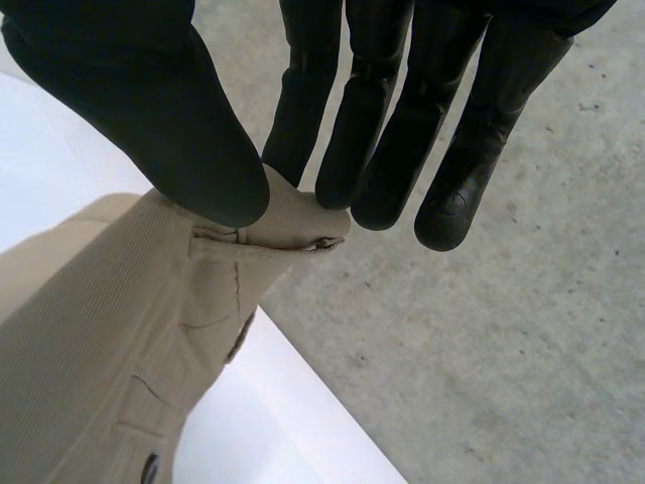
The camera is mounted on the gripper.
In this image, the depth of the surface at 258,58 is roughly 0.74 meters.
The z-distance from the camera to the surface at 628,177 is 0.53 meters.
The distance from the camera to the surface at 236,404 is 0.46 meters.
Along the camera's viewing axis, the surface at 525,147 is 0.57 meters out.
